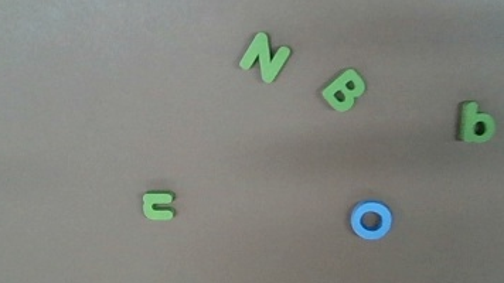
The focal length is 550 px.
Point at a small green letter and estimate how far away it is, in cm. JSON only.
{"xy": [347, 87], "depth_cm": 43.4}
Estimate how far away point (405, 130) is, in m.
0.444
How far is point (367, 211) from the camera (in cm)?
45.3
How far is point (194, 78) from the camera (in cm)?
43.6
